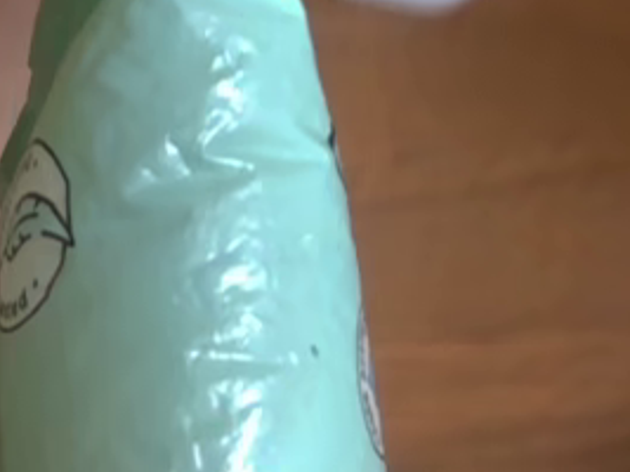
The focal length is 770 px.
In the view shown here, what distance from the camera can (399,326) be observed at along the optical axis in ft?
1.611

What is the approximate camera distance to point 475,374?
0.519 metres

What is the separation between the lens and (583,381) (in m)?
0.565

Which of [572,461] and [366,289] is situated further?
[572,461]

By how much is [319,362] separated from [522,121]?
1.636 feet

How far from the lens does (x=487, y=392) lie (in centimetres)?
52.4

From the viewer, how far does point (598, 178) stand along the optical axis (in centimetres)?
58.0

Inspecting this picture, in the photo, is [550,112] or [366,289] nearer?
[366,289]

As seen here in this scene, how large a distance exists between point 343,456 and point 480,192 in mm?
466

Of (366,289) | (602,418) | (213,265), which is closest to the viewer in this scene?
(213,265)

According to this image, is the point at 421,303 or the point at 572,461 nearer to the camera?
the point at 421,303

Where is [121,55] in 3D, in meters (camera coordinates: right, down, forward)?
(-0.019, -0.018, 0.075)

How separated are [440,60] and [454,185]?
8.0cm

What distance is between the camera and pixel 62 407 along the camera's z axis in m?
0.066

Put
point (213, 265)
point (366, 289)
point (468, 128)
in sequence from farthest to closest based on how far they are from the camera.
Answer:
point (468, 128) > point (366, 289) > point (213, 265)

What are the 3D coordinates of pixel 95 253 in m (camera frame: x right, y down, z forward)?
(-0.020, 0.002, 0.069)

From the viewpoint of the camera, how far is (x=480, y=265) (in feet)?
1.721

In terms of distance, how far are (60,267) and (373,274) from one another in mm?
418

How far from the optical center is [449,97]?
1.698ft

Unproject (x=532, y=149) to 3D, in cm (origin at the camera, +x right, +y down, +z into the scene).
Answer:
(14.1, -5.7, 55.0)

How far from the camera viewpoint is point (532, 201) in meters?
0.548

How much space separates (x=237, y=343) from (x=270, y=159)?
0.064 ft

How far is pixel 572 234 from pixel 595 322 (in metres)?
0.064
